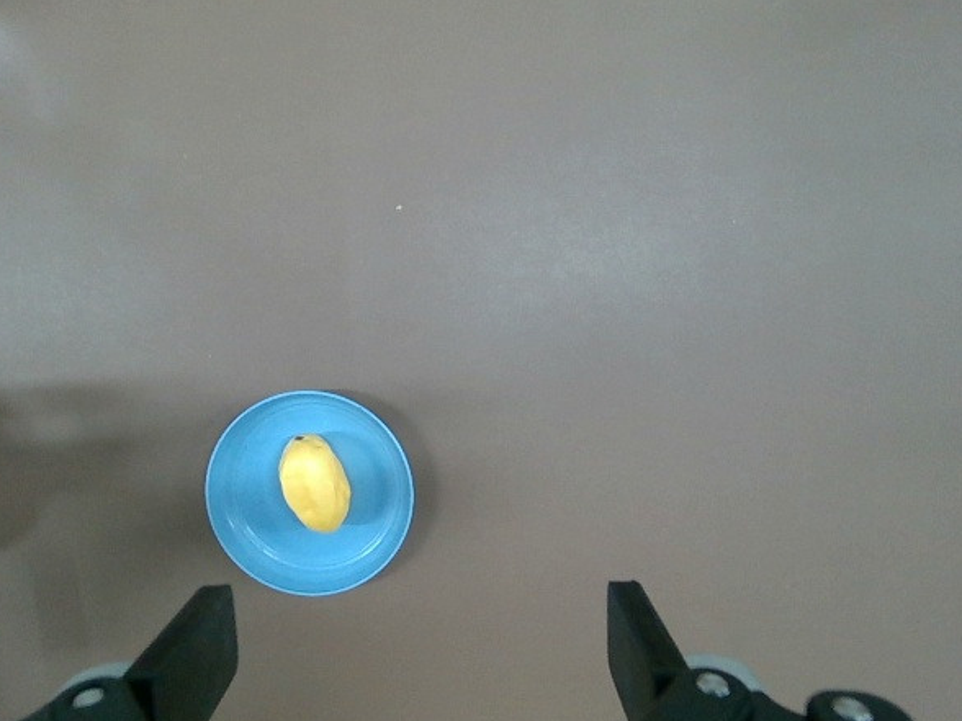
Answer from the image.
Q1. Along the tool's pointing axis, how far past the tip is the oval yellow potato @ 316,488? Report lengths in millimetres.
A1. 376

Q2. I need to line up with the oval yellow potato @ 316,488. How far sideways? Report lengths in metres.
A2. 0.113 to the left

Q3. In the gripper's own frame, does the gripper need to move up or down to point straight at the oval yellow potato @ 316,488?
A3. down

